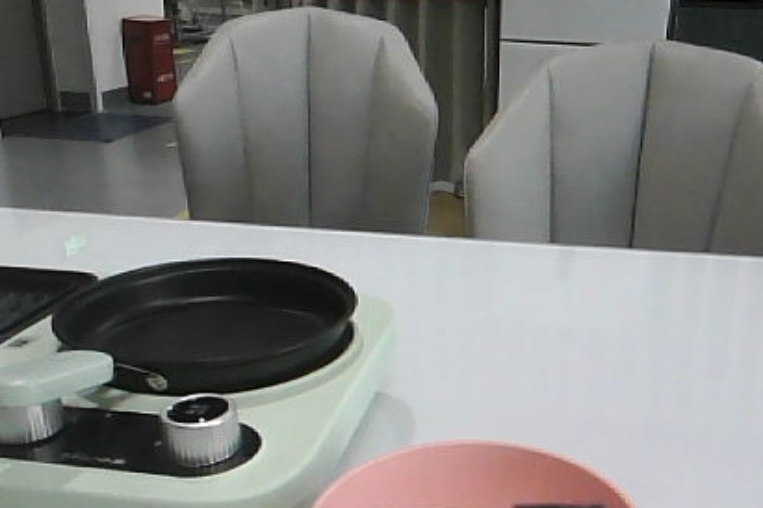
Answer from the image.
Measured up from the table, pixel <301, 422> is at 6.0 centimeters.
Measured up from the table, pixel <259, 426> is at 6.0 centimeters.
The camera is 26.7 centimeters above the table.
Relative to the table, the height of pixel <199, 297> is 6.0 centimeters.
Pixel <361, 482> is 5.8 centimeters above the table.
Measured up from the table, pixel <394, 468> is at 5.8 centimeters.
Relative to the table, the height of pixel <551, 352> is 0.0 centimeters.
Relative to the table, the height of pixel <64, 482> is 5.9 centimeters.
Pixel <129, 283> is 7.6 centimeters above the table.
